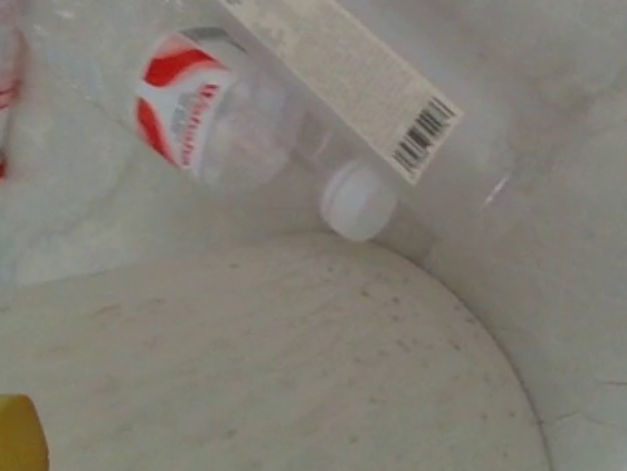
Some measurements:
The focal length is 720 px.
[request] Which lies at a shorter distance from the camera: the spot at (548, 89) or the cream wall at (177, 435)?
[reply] cream wall at (177, 435)
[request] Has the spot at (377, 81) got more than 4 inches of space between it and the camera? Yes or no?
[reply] Yes.
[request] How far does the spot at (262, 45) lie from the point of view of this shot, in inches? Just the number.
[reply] 11.2
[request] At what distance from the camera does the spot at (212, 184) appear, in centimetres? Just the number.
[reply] 32.0
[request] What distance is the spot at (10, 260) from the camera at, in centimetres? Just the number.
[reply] 54.3
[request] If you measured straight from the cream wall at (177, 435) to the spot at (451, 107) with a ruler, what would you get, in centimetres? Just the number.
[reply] 13.0
